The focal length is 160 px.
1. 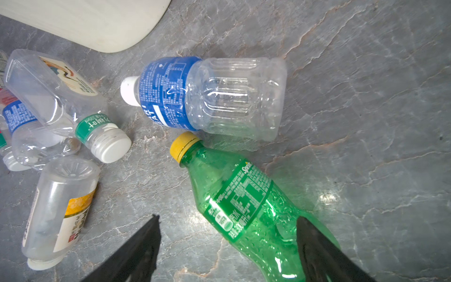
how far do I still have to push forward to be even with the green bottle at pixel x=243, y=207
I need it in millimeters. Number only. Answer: 19
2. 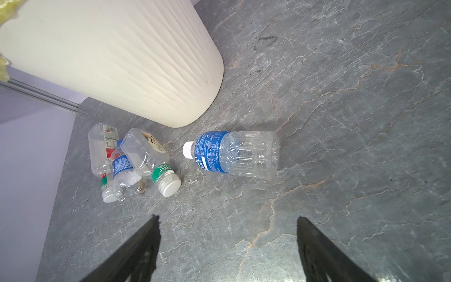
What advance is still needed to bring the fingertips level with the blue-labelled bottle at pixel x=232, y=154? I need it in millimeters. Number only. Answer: 123
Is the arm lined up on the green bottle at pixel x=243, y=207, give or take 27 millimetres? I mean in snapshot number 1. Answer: Yes
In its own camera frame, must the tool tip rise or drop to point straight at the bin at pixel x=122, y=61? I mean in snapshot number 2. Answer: up
